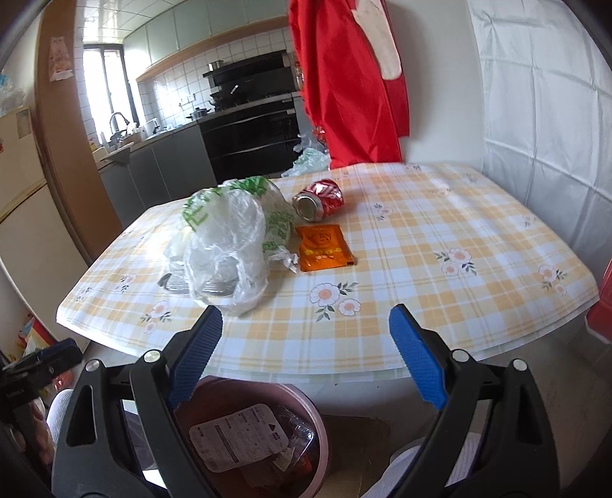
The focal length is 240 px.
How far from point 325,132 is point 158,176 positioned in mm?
1722

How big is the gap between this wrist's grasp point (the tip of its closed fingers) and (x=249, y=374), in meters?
0.156

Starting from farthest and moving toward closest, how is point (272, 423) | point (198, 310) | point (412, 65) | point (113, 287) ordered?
point (412, 65), point (113, 287), point (272, 423), point (198, 310)

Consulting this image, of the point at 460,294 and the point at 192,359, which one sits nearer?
the point at 192,359

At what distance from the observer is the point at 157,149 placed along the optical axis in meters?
1.635

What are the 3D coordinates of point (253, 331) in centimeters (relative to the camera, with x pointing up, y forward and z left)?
(-10.5, 27.1, 6.6)

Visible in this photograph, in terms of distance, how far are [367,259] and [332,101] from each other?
46.6 cm

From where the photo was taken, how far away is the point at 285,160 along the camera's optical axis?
2.047m

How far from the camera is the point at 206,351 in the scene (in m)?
0.091

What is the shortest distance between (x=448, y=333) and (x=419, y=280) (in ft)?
0.294

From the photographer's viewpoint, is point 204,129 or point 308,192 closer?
point 308,192

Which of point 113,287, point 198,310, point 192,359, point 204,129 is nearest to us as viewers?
point 192,359

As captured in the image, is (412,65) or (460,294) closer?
(460,294)

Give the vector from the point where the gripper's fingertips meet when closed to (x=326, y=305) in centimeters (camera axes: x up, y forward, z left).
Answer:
(-3.7, 15.7, -2.3)

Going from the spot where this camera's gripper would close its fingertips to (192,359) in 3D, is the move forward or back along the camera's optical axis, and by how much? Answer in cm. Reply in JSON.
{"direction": "back", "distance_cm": 5.2}

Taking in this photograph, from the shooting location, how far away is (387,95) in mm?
506

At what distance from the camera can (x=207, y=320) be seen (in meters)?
0.096

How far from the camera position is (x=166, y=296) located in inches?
13.66

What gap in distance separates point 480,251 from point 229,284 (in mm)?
383

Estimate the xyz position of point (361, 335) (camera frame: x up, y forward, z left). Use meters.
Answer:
(-0.098, 0.242, -0.060)

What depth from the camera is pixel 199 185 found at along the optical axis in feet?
7.114

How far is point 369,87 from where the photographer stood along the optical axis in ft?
1.671

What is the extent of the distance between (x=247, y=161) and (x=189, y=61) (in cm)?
155.0

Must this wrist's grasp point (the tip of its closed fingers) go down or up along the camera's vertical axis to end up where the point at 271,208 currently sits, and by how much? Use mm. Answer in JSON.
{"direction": "up", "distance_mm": 98}

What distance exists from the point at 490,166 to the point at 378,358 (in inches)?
29.73

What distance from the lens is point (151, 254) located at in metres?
0.476

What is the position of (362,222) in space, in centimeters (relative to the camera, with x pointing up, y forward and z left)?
(4.3, 42.4, -10.2)
